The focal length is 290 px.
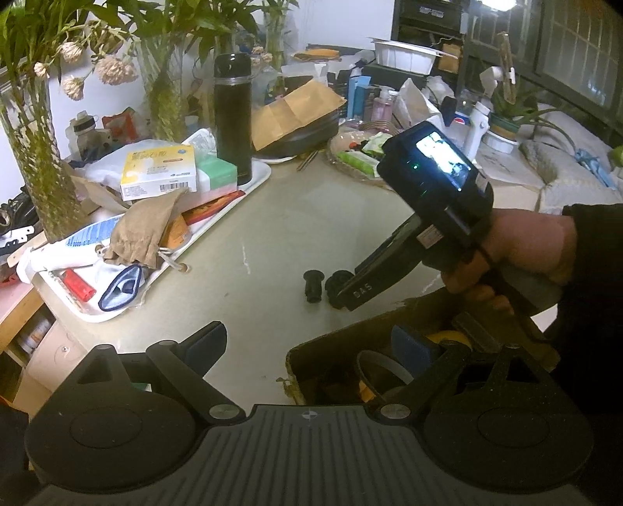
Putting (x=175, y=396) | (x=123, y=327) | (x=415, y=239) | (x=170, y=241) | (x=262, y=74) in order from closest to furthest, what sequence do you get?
(x=175, y=396) → (x=415, y=239) → (x=123, y=327) → (x=170, y=241) → (x=262, y=74)

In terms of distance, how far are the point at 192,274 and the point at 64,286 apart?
195mm

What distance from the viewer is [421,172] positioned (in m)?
0.166

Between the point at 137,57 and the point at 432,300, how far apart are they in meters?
0.569

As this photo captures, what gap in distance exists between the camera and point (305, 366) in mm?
221

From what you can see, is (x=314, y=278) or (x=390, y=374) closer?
(x=390, y=374)

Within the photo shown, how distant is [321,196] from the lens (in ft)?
1.658

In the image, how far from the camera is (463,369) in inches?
3.10

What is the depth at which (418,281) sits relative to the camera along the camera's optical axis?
1.216ft

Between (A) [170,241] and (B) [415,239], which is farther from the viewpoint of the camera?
(A) [170,241]

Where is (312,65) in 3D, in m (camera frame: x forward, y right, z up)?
(0.671, 0.013, 0.535)

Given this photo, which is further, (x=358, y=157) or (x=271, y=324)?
(x=358, y=157)

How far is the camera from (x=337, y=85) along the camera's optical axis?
0.733m

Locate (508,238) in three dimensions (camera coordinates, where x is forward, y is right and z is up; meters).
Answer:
(0.168, 0.141, 0.015)

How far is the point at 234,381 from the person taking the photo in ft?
0.848

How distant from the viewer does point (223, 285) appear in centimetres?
34.7

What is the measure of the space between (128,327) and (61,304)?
132 mm

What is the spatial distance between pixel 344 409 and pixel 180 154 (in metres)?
0.436

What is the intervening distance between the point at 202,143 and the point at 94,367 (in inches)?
18.75

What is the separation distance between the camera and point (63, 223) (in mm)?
324

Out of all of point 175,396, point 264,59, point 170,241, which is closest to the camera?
point 175,396

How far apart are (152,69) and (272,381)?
0.516 m

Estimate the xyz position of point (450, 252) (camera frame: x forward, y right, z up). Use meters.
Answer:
(0.192, 0.103, 0.005)
